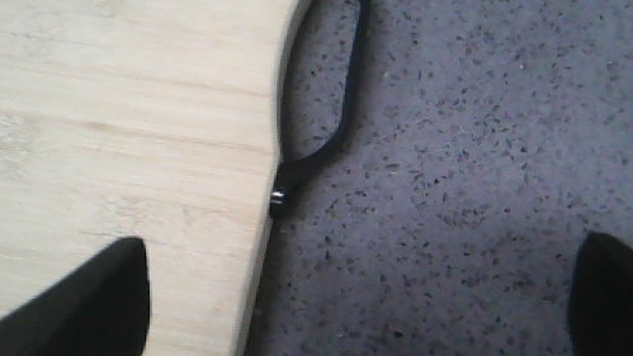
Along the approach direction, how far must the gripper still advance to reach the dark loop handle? 3.1 inches.
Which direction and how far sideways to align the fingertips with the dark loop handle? Left: 0.9 inches.
